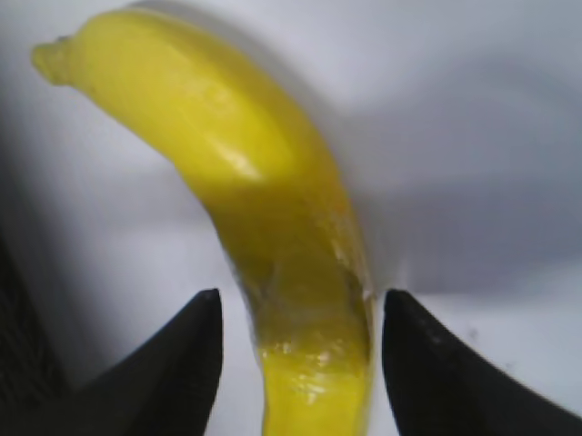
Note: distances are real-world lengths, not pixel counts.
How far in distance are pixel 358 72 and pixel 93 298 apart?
0.382 ft

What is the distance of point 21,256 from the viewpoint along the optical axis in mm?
155

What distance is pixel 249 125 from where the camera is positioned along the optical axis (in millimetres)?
101

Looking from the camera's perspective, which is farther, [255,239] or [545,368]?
[545,368]

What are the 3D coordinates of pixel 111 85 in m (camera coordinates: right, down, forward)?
(-0.043, -0.028, 0.107)

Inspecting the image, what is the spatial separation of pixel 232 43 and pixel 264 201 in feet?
0.159

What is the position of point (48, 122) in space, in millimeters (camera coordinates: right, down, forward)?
(-75, -26, 138)

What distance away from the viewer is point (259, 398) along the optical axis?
16.1 centimetres

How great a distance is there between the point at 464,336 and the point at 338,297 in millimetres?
55

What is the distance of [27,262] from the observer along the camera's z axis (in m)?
0.155

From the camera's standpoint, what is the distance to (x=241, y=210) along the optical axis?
106 millimetres

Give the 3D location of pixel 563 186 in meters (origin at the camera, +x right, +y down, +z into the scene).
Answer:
(0.072, -0.005, 0.121)

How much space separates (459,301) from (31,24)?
0.150 meters

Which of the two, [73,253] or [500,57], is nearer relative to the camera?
[500,57]

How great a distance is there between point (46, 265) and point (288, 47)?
11.0cm

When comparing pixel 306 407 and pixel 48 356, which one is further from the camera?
pixel 48 356

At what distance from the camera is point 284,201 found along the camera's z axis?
0.103 m

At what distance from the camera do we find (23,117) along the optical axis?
0.455 feet

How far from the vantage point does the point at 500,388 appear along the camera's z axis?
7.3 centimetres

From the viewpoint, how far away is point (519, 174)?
121 millimetres

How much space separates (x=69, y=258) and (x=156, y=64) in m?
0.085
